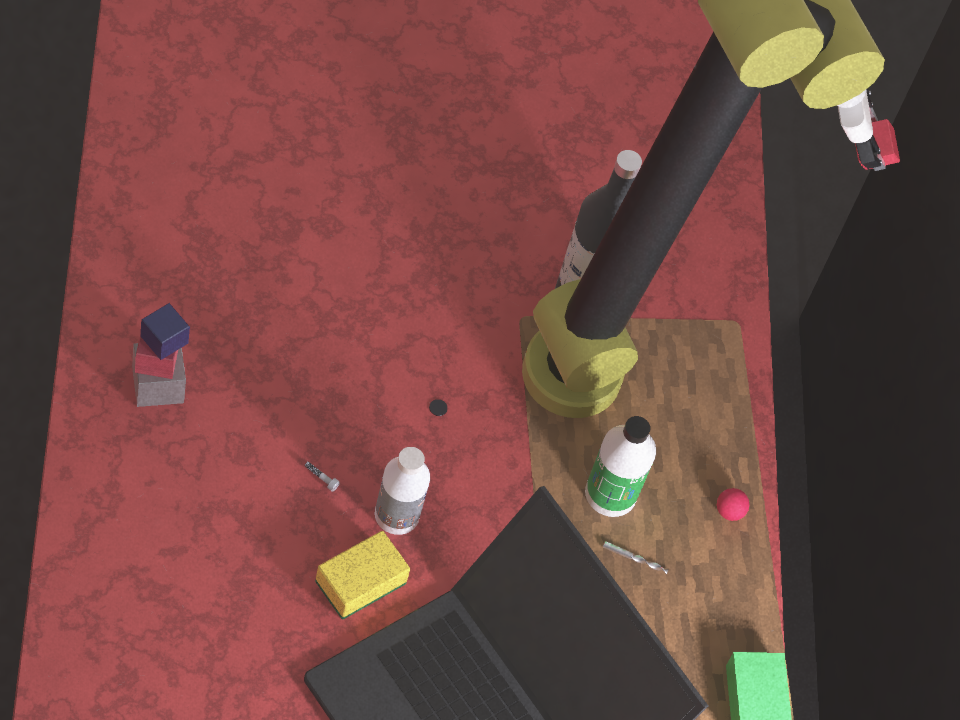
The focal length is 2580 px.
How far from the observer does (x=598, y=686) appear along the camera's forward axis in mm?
2920

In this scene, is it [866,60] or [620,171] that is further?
[620,171]

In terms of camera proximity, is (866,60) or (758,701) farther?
(758,701)

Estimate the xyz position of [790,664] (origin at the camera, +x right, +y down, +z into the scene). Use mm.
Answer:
(497, 488, 4135)

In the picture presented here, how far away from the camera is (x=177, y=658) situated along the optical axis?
9.721 ft

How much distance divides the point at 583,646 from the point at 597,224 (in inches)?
20.59

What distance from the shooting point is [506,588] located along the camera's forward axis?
2.990 meters

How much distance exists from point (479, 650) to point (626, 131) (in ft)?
2.623

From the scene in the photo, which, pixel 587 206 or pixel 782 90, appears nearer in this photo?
pixel 587 206

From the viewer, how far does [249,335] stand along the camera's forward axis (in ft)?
10.487

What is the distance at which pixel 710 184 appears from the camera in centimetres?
341.8

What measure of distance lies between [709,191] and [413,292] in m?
0.437

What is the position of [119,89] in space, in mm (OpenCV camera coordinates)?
(-469, -352, 3357)

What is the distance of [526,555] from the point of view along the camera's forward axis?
2.965 metres

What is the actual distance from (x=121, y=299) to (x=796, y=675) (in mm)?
1450

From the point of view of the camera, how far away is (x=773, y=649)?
3.080 metres

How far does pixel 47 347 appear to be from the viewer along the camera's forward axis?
4232 millimetres
